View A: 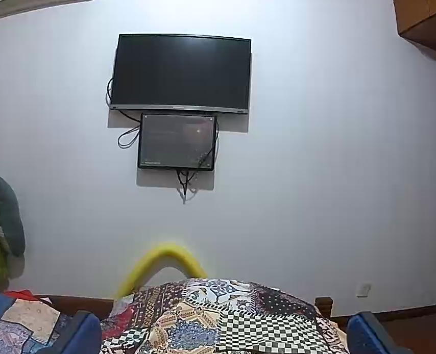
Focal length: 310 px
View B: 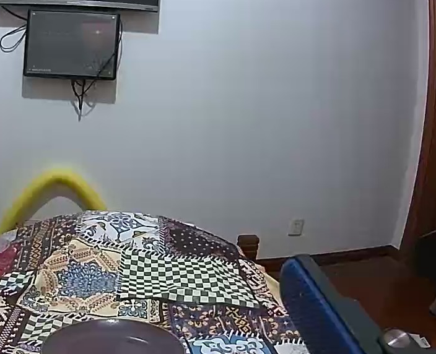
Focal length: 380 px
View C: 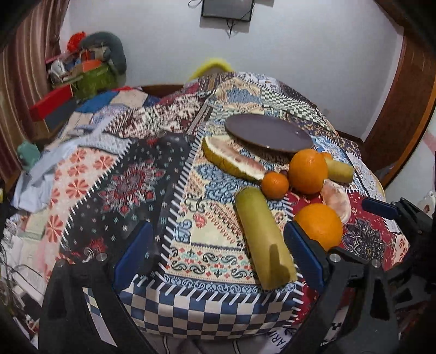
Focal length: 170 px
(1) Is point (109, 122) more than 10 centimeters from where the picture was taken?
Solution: Yes
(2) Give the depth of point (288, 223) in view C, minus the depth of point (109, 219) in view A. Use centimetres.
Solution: -153 centimeters
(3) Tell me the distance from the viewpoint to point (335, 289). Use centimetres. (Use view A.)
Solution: Approximately 178 centimeters
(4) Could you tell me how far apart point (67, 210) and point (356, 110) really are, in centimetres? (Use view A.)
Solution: Approximately 177 centimeters
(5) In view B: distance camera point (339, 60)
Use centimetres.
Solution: Approximately 193 centimeters
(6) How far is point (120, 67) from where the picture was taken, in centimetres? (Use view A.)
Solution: Approximately 156 centimeters
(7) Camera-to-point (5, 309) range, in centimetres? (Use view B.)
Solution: Approximately 51 centimeters
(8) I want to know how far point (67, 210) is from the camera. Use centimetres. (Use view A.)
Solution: Approximately 160 centimeters
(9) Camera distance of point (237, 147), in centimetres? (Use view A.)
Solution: Approximately 170 centimeters
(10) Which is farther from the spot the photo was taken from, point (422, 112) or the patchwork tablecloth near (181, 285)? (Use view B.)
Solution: Point (422, 112)
